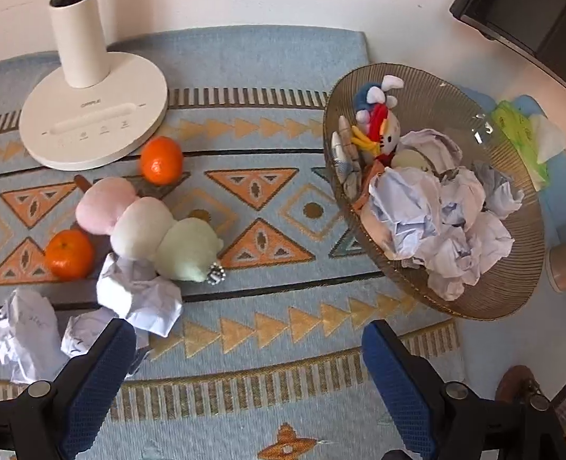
Distance of the spot at (501, 205) from the lens? (Unit: inches) Format: JSON
Answer:
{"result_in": 11.2}
The spot at (53, 60) or the spot at (180, 401), farther from camera? Format: JSON
Answer:
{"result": "spot at (53, 60)"}
Report the depth value at the spot at (312, 402). (Unit: inches) Format: JSON
Answer:
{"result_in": 8.8}
Of the spot at (4, 271) and the spot at (105, 389), which sits deeper in the scene? Format: JSON
Answer:
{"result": "spot at (4, 271)"}
Less than 7.5 inches between the lens and the spot at (390, 382)? Format: JSON
Answer:
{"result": true}
